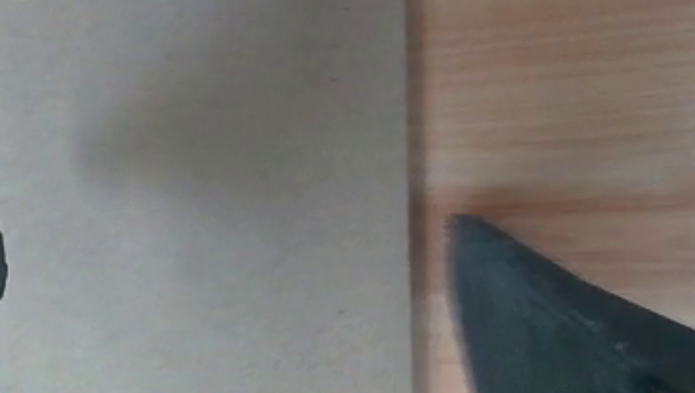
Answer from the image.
Let me know how far beyond the spot at pixel (562, 302) the spot at pixel (14, 22) sits along the viewing direction. -> Roughly 50 millimeters
What distance separates the spot at pixel (239, 257) from the camera? -> Roughly 165 millimeters
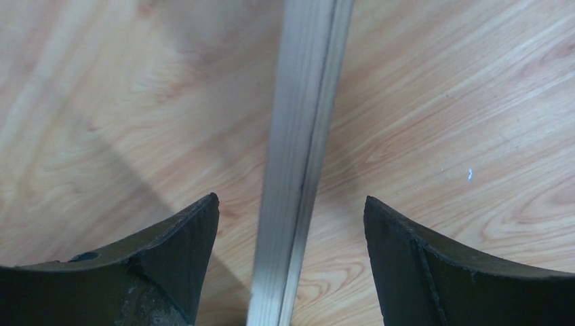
What distance separates the spot at pixel (113, 219) from the camera? -> Roughly 218 millimeters
